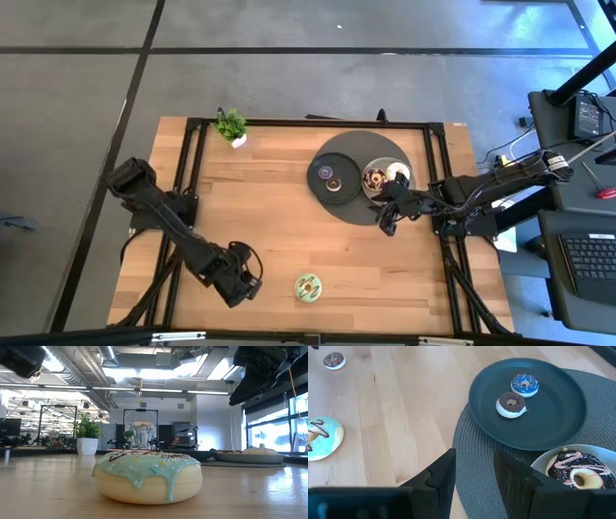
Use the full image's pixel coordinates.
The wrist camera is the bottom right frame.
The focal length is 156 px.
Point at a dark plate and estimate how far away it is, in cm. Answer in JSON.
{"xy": [558, 422], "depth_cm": 26.1}
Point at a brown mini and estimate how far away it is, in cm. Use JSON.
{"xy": [511, 403], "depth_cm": 27.3}
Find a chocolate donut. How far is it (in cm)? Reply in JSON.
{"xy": [572, 473], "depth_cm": 20.4}
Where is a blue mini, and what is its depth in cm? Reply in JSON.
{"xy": [525, 384], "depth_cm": 29.0}
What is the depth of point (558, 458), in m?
0.216
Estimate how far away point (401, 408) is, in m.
0.315
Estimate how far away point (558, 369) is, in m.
0.292
